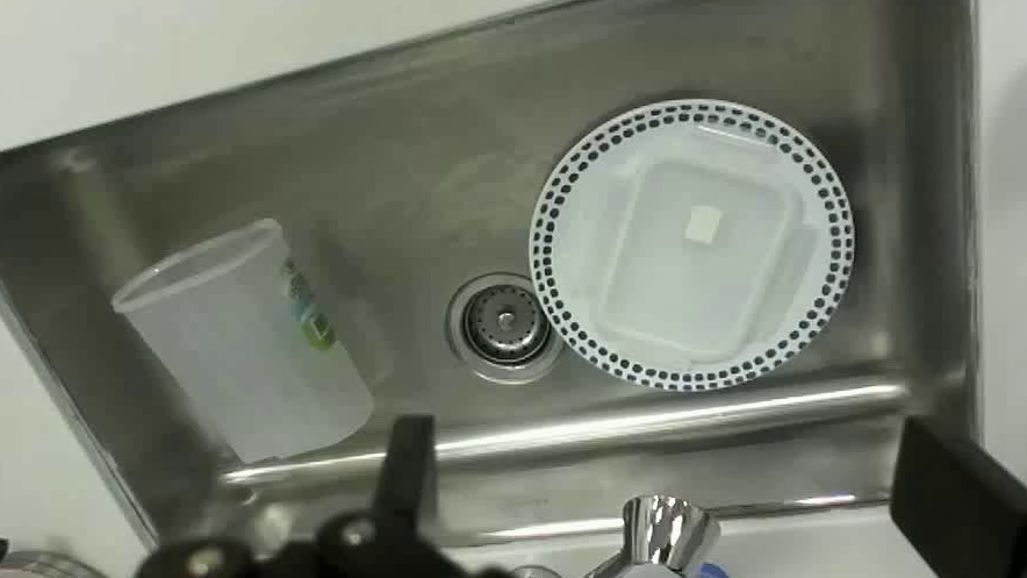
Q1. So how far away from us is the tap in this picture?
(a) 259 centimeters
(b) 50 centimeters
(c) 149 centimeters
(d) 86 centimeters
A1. (b) 50 centimeters

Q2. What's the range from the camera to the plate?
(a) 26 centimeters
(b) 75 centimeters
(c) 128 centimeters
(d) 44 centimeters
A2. (b) 75 centimeters

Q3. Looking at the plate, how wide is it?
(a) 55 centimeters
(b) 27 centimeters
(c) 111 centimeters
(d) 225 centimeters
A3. (b) 27 centimeters

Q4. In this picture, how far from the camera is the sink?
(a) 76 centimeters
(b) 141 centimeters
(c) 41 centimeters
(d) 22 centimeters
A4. (a) 76 centimeters

